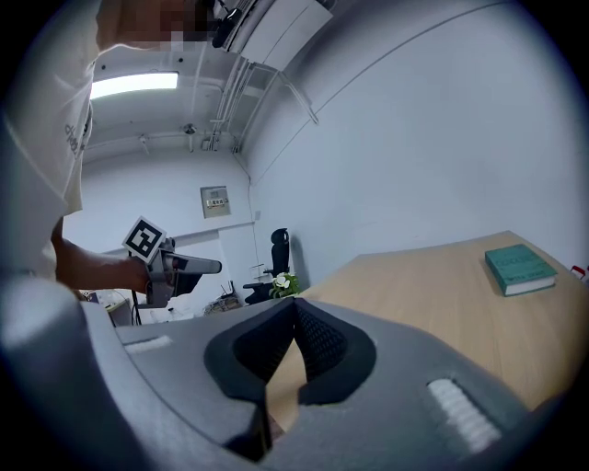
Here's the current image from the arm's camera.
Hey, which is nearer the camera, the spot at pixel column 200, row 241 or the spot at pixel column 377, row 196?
spot at pixel column 377, row 196
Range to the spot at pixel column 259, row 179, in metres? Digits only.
2.10
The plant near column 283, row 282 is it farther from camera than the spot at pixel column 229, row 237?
No.
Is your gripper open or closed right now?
It looks partly open.
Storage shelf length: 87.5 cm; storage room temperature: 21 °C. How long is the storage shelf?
The storage shelf is 87.5 cm long.
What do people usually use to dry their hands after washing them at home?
A towel.
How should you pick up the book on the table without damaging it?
Grip it gently, keeping it closed.
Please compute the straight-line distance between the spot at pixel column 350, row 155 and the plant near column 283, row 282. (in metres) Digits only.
1.02
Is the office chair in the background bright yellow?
No, the office chair is black.
